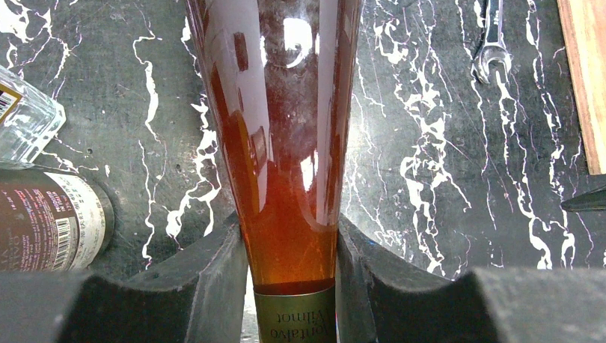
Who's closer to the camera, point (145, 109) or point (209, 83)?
point (209, 83)
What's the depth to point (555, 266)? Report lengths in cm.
36.1
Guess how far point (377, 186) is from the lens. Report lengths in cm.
30.4
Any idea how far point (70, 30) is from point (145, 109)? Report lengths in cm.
7.9
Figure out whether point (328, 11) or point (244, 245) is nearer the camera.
point (328, 11)
